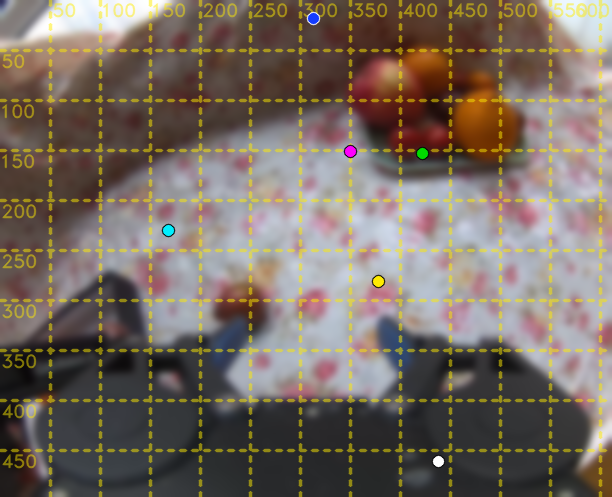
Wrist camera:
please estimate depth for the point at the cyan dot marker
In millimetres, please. 281 mm
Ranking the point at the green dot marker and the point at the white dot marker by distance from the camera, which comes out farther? the point at the green dot marker
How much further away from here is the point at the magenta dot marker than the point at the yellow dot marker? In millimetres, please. 57 mm
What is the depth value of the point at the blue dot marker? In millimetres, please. 229 mm
